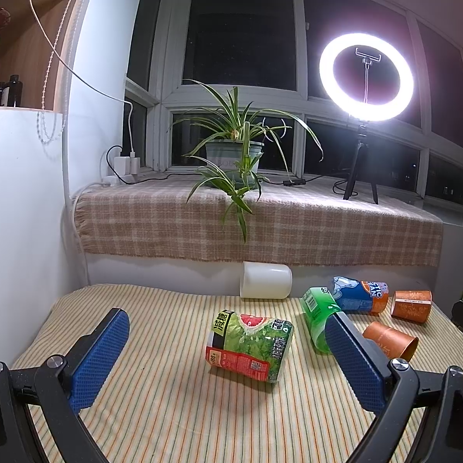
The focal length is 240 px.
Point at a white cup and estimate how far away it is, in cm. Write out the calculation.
Position in the image: (266, 280)
Endpoints: (264, 299), (267, 263)
Size in the image = √((267 − 264)² + (299 − 263)²) = 36 px
Real size ≈ 7.0 cm
Distance from the camera = focal length × real size / size in the image = 240 × 7.0 / 36 = 46.7 cm
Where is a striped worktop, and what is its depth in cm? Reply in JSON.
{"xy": [185, 417], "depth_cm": 22.3}
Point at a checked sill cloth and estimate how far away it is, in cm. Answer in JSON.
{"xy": [263, 228], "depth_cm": 46.4}
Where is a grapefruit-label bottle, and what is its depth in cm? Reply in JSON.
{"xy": [249, 346], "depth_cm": 25.7}
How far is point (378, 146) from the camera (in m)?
1.092
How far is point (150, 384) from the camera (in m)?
0.262
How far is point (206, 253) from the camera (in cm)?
48.1
